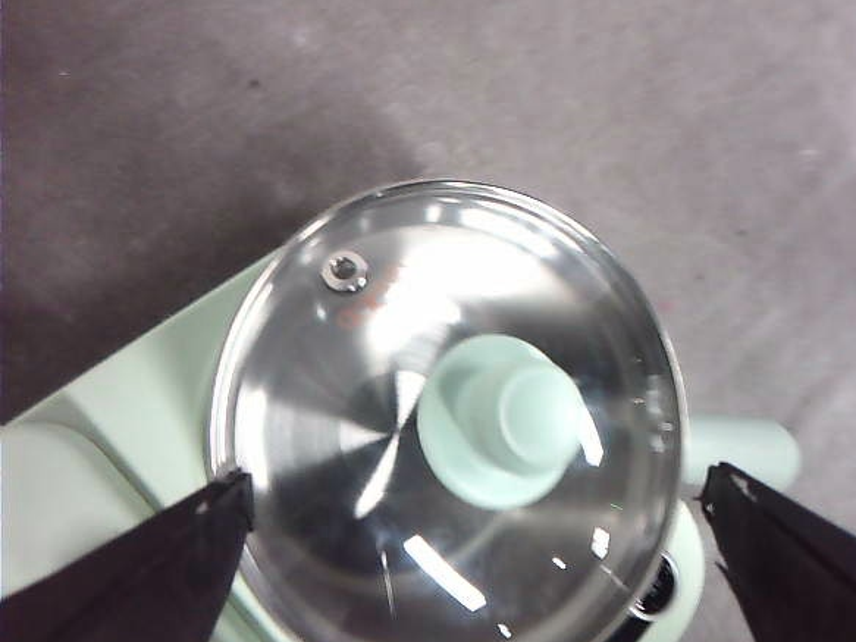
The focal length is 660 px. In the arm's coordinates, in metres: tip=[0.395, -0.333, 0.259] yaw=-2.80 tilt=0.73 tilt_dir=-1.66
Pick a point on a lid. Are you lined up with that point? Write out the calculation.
Lid: at (448, 429)
Where the gripper would land if lowered vertically: (390, 501)
Error right in the picture ≈ 0.010 m
Error up in the picture ≈ 0.019 m
Picture right, in the arm's axes = (cos(yaw), sin(yaw)) = (cos(-2.80), sin(-2.80)) = (-0.942, -0.335)
Picture up, in the arm's axes = (-sin(yaw), cos(yaw)) = (0.335, -0.942)
Move = error right · picture right + error up · picture up = 0.010 · (-0.942, -0.335) + 0.019 · (0.335, -0.942) = (-0.003, -0.021) m
Target = tip + move = (0.395, -0.333) + (-0.003, -0.021) = (0.392, -0.354) m
Length of the move = √((-0.003)² + (-0.021)²) = 0.021 m
Lined up (within 0.02 m)? 0.021 ≥ 0.02, so no
